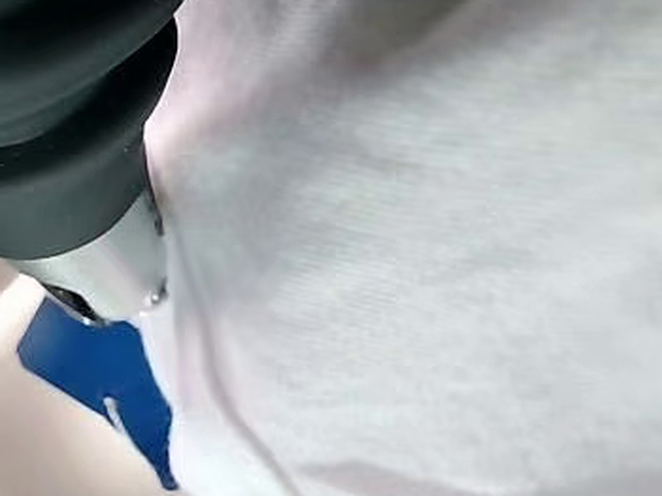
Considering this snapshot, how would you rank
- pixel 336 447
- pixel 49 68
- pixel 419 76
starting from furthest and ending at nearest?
pixel 336 447 → pixel 419 76 → pixel 49 68

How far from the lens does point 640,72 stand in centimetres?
6.9

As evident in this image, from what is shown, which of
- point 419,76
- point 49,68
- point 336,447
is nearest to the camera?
point 49,68

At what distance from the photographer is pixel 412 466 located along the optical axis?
9.3 cm

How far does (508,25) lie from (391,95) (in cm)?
1.4

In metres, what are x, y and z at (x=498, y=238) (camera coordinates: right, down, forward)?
(0.020, -0.001, 0.074)

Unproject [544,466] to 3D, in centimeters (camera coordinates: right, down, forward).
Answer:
(2.8, 2.9, 8.4)

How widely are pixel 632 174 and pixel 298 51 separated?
41 mm

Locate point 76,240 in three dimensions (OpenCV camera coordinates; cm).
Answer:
(-3.3, -0.1, 7.4)

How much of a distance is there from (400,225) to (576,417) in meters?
0.03

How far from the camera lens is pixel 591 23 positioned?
6.9 cm

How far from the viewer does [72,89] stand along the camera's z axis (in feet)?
0.18

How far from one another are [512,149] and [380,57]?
1.8 centimetres

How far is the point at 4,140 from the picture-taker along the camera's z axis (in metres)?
0.06

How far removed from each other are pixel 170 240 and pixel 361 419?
0.134 ft

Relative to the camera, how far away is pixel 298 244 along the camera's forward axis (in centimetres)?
8.1

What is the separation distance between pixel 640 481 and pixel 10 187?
8.3 centimetres

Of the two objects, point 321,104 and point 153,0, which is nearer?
point 153,0

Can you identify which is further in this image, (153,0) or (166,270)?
(166,270)

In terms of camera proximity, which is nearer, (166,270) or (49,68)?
(49,68)

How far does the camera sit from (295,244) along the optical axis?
0.08 meters

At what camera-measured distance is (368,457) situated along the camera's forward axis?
96mm

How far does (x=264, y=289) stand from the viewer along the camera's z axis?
8.8 centimetres
